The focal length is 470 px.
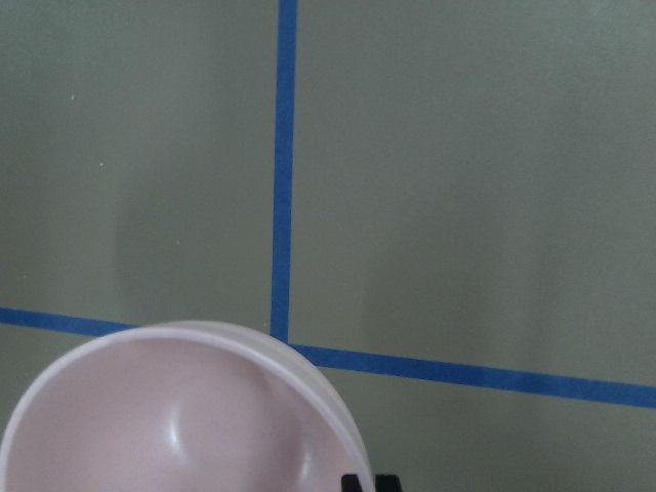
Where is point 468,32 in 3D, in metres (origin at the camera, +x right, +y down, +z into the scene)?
(0.066, -0.100, 0.223)

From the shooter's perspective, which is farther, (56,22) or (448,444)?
(56,22)

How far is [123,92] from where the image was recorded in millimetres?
266

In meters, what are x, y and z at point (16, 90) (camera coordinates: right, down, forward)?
(-0.187, -0.093, 0.283)

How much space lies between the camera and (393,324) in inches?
9.27

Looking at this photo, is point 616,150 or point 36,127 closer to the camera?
point 616,150

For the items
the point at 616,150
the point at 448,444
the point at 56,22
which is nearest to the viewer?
the point at 616,150

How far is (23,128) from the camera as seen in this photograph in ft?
0.928

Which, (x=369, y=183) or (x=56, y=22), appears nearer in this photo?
(x=369, y=183)

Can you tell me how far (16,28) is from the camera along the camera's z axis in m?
0.282

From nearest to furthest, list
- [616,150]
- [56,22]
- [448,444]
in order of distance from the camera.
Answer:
[616,150] → [448,444] → [56,22]

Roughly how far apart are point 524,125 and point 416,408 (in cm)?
14.5

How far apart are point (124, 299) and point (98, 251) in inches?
1.26

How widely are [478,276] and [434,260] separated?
0.022 metres

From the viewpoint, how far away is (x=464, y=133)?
0.225 metres

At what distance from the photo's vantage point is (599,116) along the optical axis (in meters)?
0.212

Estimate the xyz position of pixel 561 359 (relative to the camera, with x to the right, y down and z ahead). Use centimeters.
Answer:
(10.8, 5.3, 21.8)

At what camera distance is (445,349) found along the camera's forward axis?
230 mm

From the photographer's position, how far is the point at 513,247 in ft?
0.727

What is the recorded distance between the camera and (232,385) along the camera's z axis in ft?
0.692

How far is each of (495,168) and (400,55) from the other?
72mm

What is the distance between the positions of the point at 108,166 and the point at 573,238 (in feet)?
0.812

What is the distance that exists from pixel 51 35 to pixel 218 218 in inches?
5.98
